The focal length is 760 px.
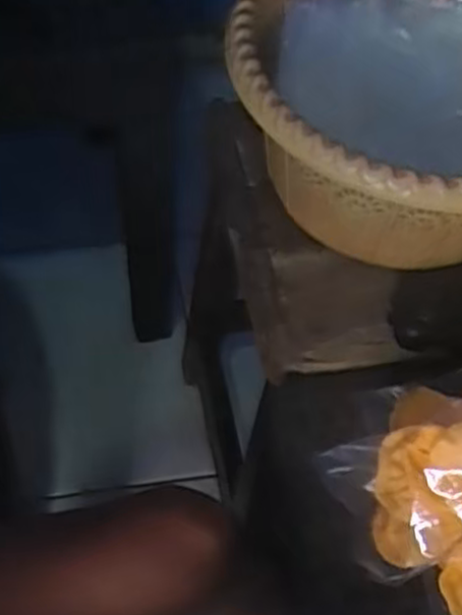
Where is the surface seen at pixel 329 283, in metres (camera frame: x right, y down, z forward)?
(0.073, -0.015, 0.578)

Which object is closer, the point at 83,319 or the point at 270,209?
the point at 270,209

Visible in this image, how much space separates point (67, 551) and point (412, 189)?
11.43 inches

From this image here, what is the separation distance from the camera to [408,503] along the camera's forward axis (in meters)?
0.427

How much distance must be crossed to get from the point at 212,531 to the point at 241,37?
312mm

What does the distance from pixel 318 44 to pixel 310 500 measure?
34.6cm

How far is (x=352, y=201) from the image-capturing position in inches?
20.41

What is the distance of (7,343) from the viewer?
1.031m

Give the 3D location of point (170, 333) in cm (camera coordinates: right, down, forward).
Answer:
(-8.7, 4.3, 110.7)

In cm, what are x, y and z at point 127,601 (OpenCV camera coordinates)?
(-5.8, 16.4, 40.3)

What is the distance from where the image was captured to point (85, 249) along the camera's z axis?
115.5 centimetres

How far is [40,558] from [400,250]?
323 mm

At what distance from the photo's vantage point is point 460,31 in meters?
0.638

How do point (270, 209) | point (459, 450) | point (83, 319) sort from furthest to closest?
point (83, 319)
point (270, 209)
point (459, 450)

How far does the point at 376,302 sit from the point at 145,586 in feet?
0.893

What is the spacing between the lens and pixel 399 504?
0.430 meters

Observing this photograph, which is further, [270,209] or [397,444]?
[270,209]

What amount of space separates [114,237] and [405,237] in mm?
668

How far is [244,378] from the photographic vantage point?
108.2cm

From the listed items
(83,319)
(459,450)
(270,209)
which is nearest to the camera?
(459,450)

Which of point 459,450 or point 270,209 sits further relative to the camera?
point 270,209

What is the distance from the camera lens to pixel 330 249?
0.592m

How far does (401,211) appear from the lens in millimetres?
508
